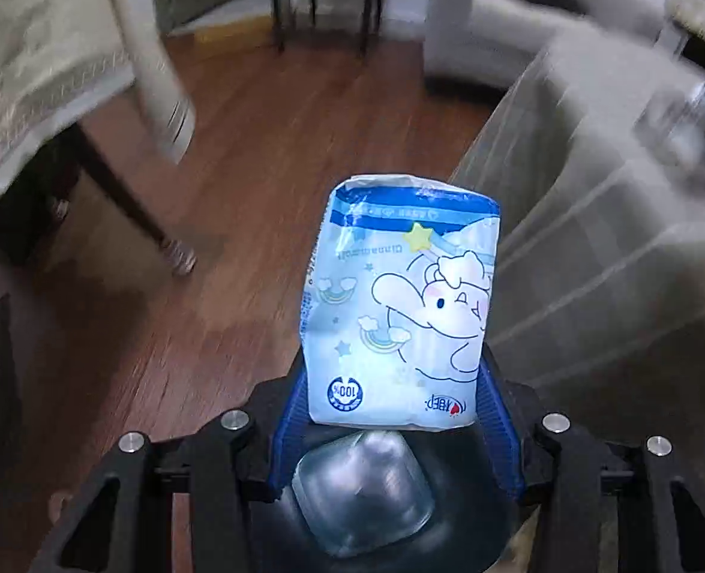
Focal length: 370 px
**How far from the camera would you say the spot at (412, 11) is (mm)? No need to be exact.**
1279 mm

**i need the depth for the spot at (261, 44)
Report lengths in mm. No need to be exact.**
1309 mm

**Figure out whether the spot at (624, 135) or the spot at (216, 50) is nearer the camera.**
the spot at (624, 135)

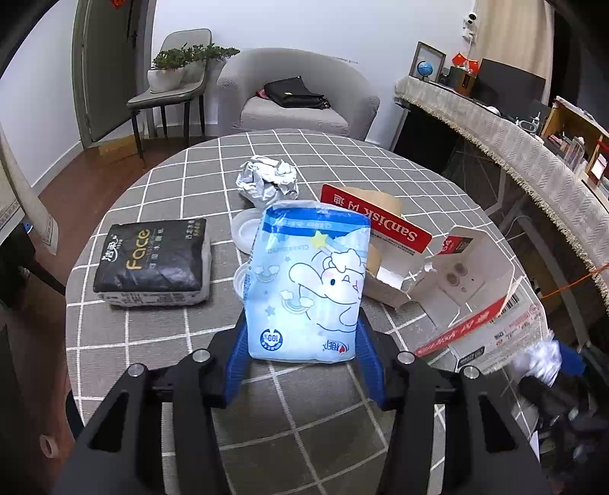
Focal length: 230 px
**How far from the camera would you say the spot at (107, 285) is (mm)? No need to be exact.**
97 mm

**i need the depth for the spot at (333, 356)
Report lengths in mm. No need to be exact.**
106 mm

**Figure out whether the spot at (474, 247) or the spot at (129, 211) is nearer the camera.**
the spot at (474, 247)

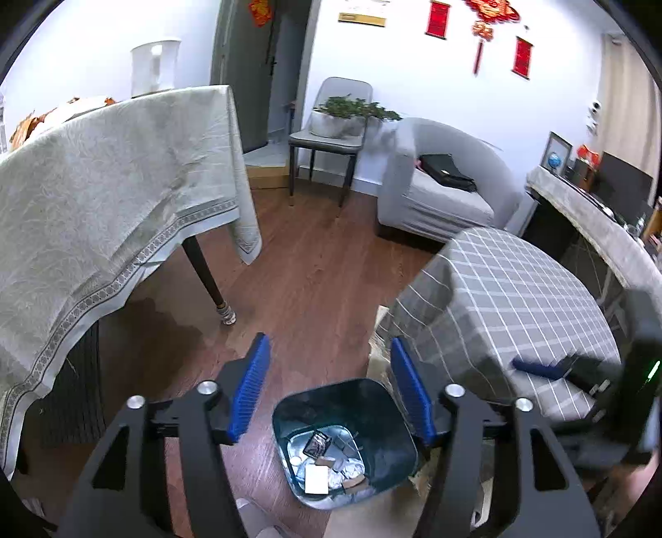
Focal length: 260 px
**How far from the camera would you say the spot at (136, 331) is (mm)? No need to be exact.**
712 mm

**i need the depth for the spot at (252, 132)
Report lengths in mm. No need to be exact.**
2331 mm

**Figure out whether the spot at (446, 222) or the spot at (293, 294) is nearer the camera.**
the spot at (293, 294)

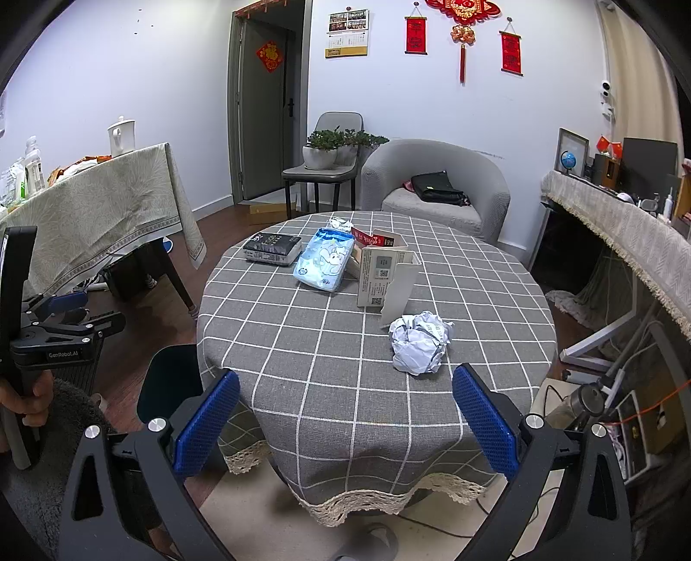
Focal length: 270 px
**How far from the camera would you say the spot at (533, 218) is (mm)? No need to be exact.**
1407 mm

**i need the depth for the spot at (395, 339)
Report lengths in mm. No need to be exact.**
218 mm

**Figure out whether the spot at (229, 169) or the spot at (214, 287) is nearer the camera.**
the spot at (214, 287)

